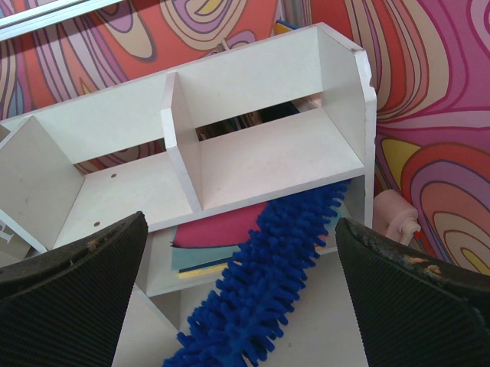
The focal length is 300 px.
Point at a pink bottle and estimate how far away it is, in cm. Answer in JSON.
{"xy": [395, 217], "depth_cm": 49.4}
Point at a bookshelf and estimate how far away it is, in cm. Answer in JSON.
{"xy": [318, 147], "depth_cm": 36.6}
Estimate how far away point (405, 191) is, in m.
0.51
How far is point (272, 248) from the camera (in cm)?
31.2
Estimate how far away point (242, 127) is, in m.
0.55
